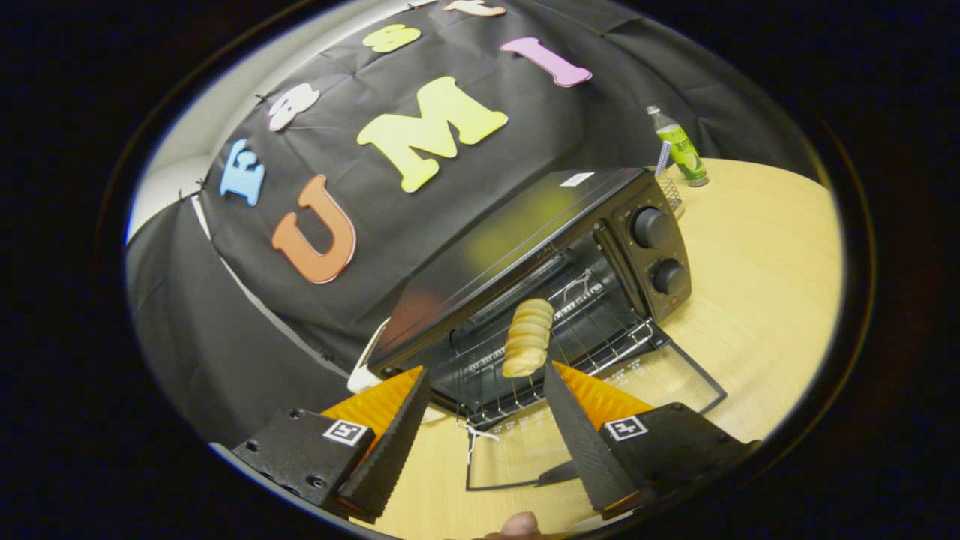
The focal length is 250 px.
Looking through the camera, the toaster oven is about 17 centimetres away.
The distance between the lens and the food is 23 centimetres.
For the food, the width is 4 centimetres.
